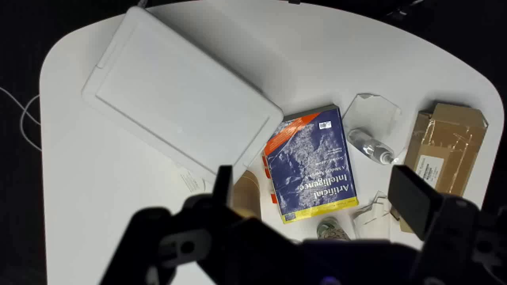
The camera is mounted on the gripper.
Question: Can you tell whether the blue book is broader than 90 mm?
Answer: Yes

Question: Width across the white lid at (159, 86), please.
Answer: Just about 200 mm.

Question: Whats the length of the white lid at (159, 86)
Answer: Looks like 331 mm.

